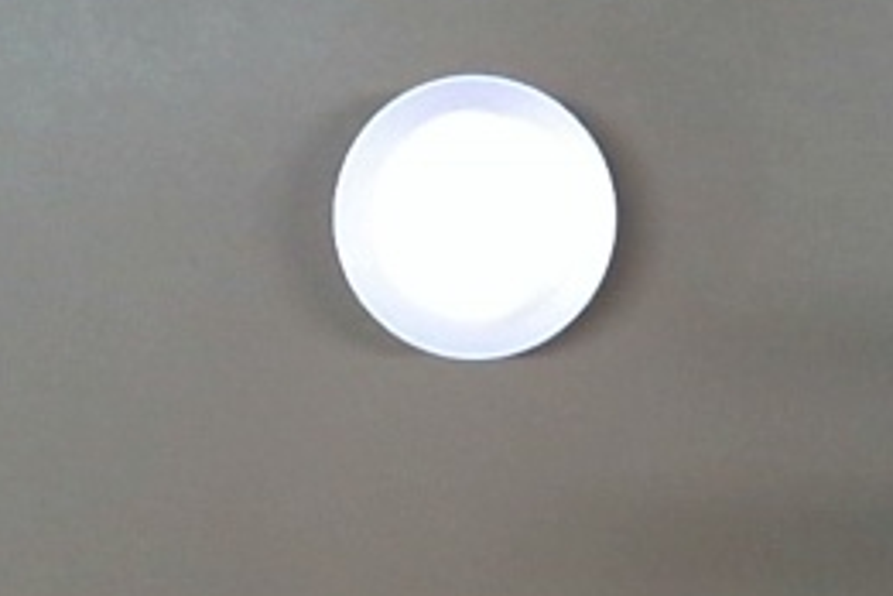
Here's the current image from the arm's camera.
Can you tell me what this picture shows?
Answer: A round white dish, like a bowl or plate, sits on a plain greyish-brown surface.
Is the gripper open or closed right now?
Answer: Can't tell, no gripper visible.
Tell me the distance from the viewpoint to the white bowl at column 473, row 214. Reply in plain English.
Answer: Close to 597 mm.
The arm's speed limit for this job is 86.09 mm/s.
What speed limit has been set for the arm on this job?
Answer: 86.09 mm/s
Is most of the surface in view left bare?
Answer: Yes, most of the surface is bare.
check: width of the white bowl at column 473, row 214 < 56 mm? (Y/N)
Answer: N
